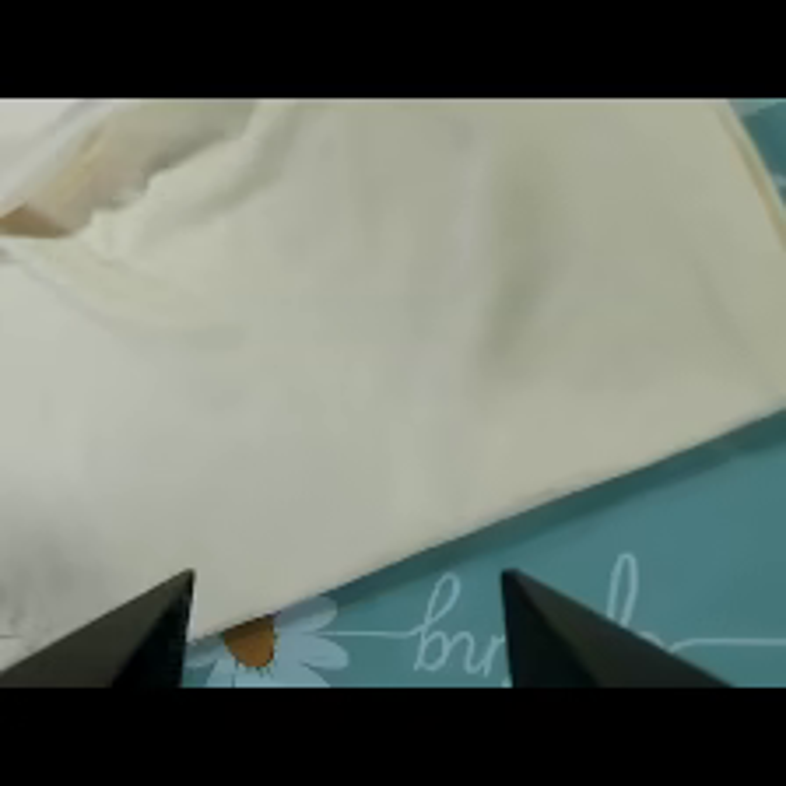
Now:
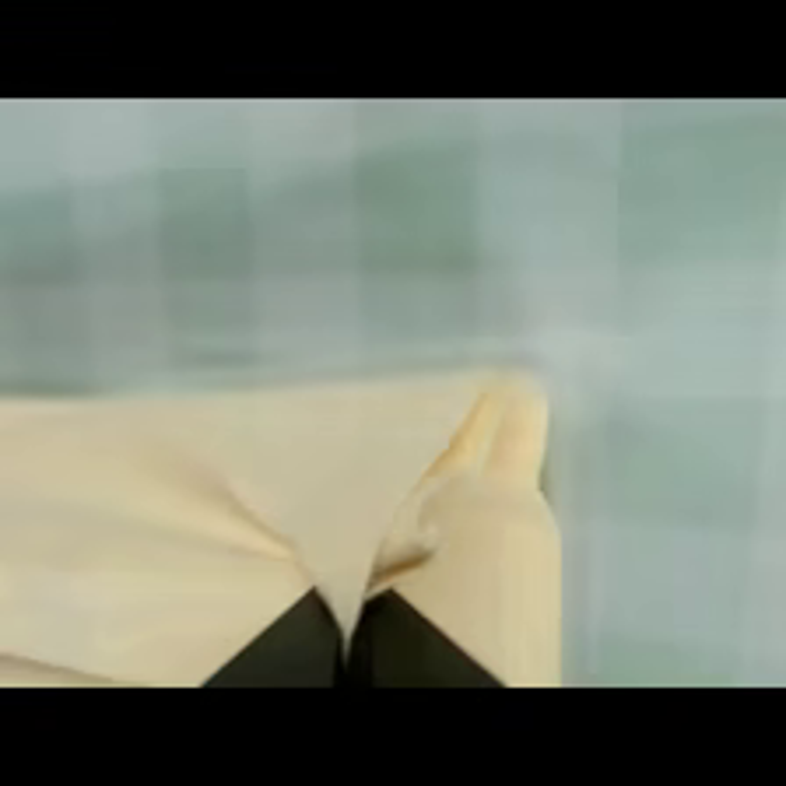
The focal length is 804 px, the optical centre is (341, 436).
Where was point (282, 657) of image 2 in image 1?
on the gripper
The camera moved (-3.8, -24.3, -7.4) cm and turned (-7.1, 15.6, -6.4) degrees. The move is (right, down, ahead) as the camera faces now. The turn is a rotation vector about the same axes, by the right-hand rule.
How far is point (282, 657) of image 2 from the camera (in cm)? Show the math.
In image 1: it moves with the camera, so can't triangulate
Estimated depth ≈ 14.2 cm
